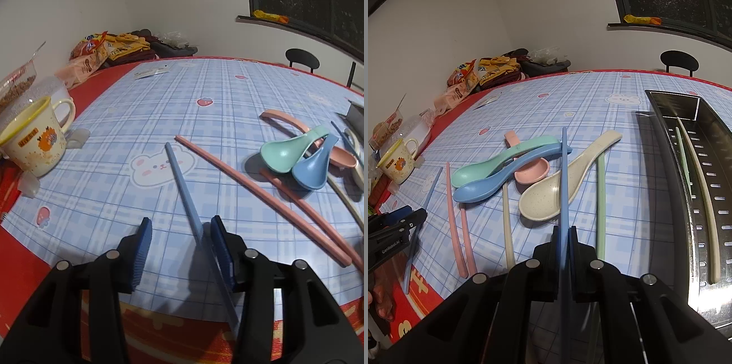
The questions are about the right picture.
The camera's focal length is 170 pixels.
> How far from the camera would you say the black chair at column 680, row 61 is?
Depth: 59.2 cm.
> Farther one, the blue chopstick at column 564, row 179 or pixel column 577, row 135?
Pixel column 577, row 135, it's more distant.
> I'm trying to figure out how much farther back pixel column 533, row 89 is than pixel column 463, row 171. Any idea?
22.7 cm.
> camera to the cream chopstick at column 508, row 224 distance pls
About 15.5 cm from the camera.
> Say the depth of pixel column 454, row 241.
I'd say 16.0 cm.
